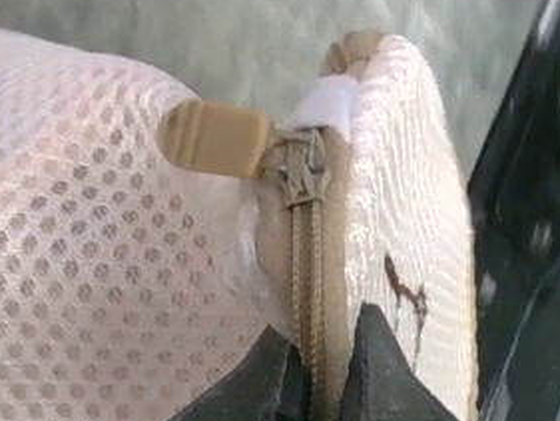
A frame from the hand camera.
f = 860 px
The actual distance between the surface at <291, 368> and the surface at <24, 6> is close to 251 millimeters.
As the crow flies, the surface at <46, 2> to the surface at <172, 350> is 207 millimeters.
Depth comparison of the surface at <274, 24> and the surface at <46, 2>: the farther is the surface at <274, 24>.
The surface at <172, 350> sits 159 millimeters from the camera.
The surface at <24, 6> and the surface at <529, 178> differ in depth, and the closer of them is the surface at <24, 6>.
The surface at <529, 178> and the surface at <289, 264> sit about 355 millimeters from each other.
The estimated depth of the surface at <291, 368> from the camera is 110 millimeters.
The depth of the surface at <289, 264> is 126 millimeters.
